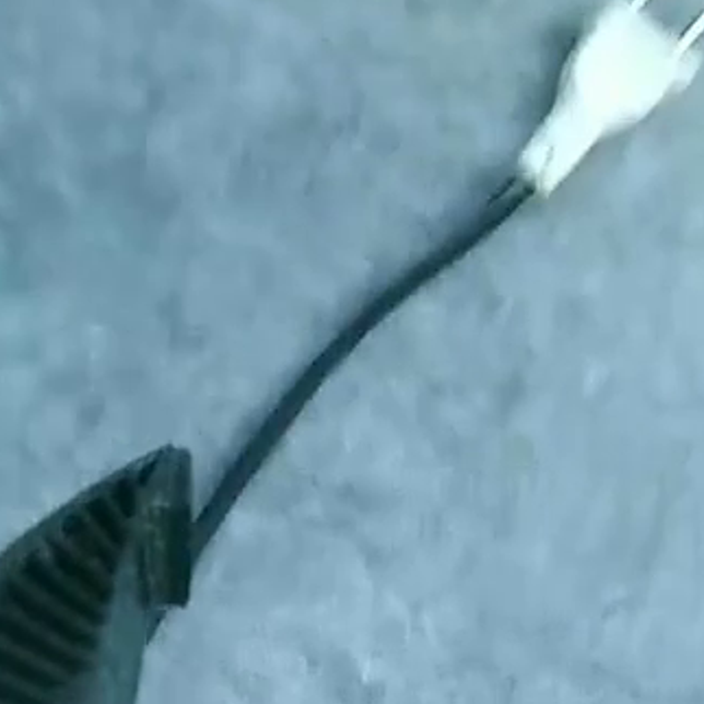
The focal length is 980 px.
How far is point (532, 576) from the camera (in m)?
0.186
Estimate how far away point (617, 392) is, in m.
0.193
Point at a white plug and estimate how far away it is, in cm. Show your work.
Location: (628, 64)
Edge pixels: (579, 41), (649, 111)
Apparent size = √((649 - 579)² + (111 - 41)²) = 99 px
Physical size ≈ 1.9 cm
Depth = focal length · physical size / apparent size = 980 · 1.9 / 99 = 18.8 cm
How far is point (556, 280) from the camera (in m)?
0.195
